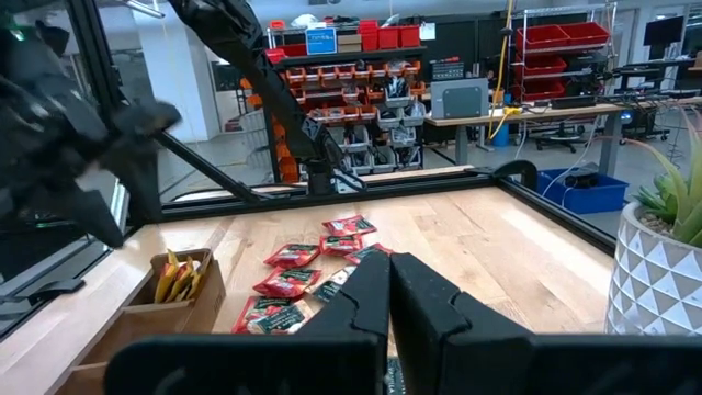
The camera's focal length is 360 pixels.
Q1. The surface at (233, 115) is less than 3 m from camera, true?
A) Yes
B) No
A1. B

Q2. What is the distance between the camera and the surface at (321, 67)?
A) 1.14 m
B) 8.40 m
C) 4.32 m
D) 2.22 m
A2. D

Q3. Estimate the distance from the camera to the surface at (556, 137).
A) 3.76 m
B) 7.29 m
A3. A

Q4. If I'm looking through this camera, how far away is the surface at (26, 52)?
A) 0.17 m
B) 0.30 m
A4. B

